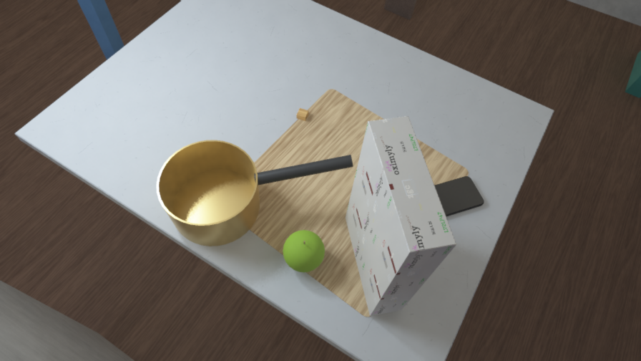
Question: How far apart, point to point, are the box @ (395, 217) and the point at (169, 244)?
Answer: 146.0 cm

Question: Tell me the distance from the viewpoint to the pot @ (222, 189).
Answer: 84.6 cm

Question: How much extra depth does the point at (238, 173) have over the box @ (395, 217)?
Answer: 34.4 cm

